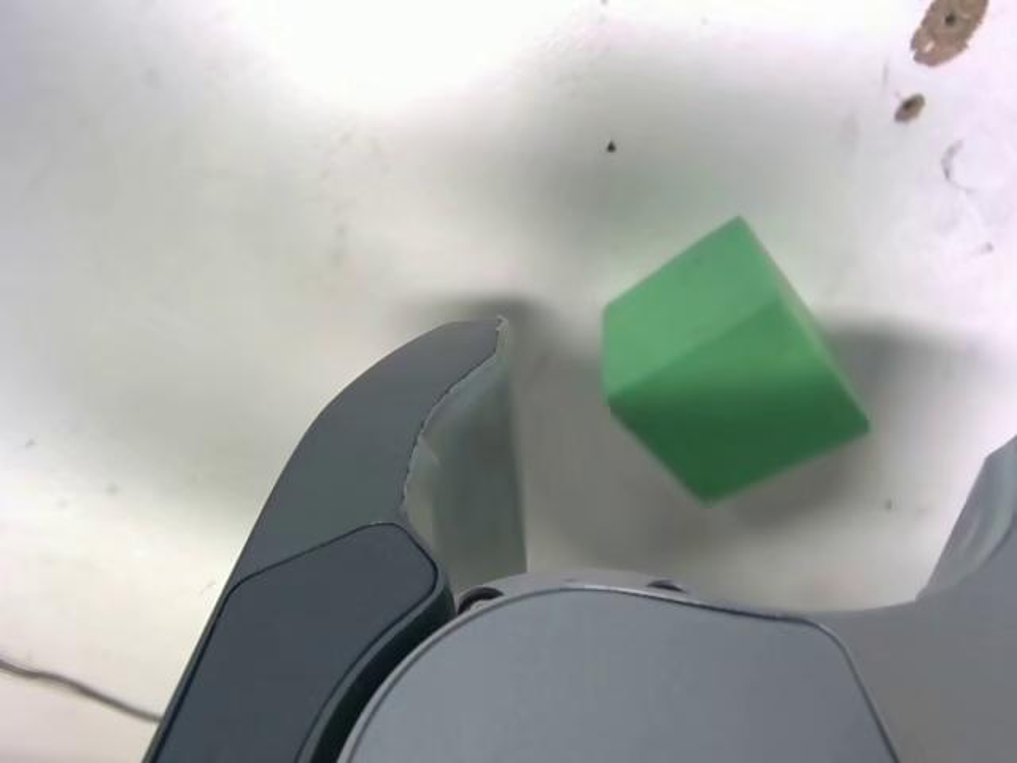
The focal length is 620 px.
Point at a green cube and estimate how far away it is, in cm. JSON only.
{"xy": [722, 374], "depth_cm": 11.8}
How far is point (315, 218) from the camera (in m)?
0.16
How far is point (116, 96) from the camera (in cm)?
14.3
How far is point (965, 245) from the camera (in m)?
0.14
